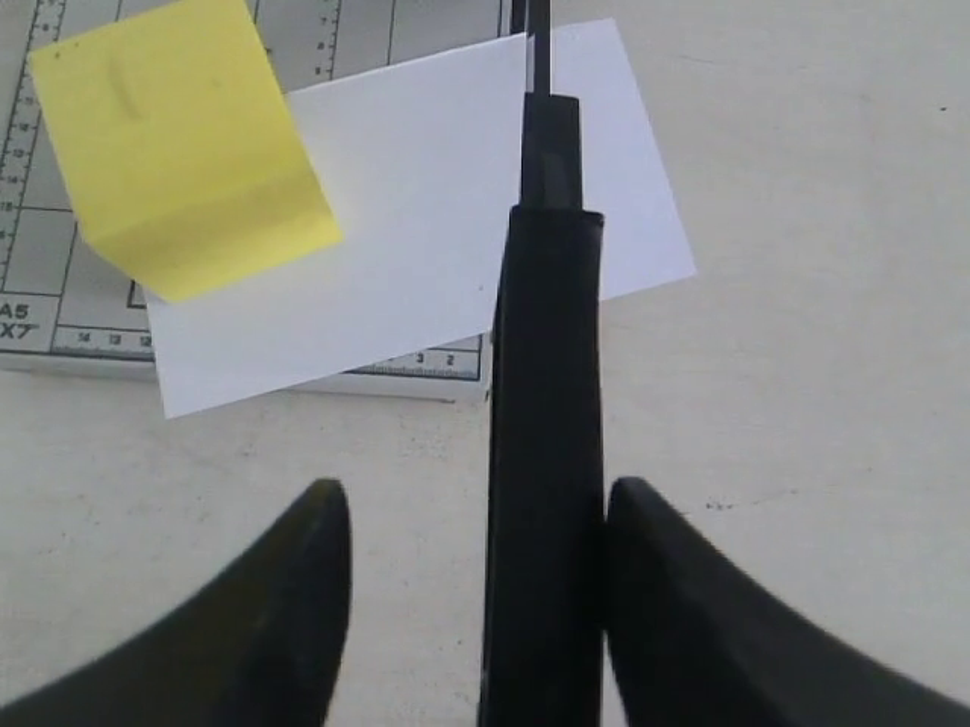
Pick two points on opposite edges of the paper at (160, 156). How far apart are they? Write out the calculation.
Actual size ≈ 6.0 cm
Edge pixels: (69, 192), (287, 108)
Size in pixels = √((287 - 69)² + (192 - 108)²) = 234 px
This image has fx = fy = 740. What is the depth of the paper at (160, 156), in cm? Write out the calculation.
Distance from the camera = focal length · actual size / size in pixels = 740 · 6.0 / 234 = 19.0 cm
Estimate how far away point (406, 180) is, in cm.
26.3
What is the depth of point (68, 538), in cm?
27.2
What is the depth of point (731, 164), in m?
0.308
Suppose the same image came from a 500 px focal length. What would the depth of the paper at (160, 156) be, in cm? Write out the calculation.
Distance from the camera = focal length · actual size / size in pixels = 500 · 6.0 / 234 = 12.8 cm
